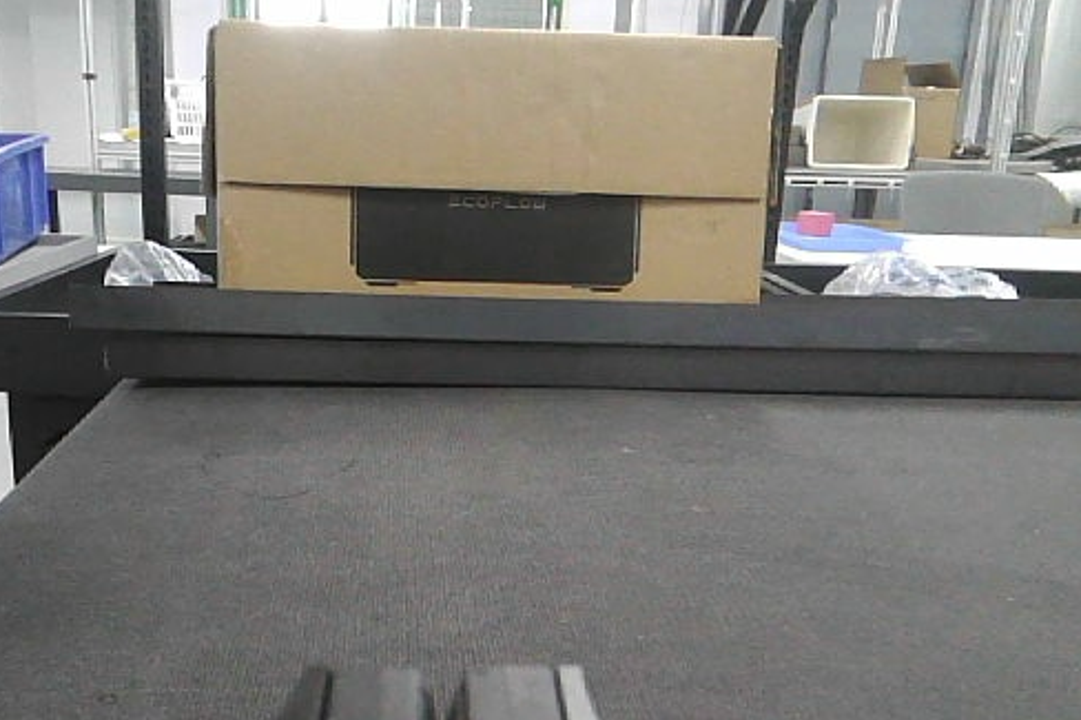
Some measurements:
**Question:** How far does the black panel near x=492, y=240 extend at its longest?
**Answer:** Around 0.24 meters, longest side.

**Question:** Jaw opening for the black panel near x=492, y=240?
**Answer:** Just about 0.07 meters.

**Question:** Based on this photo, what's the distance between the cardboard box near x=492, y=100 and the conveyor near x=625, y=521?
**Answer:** ~0.39 meters

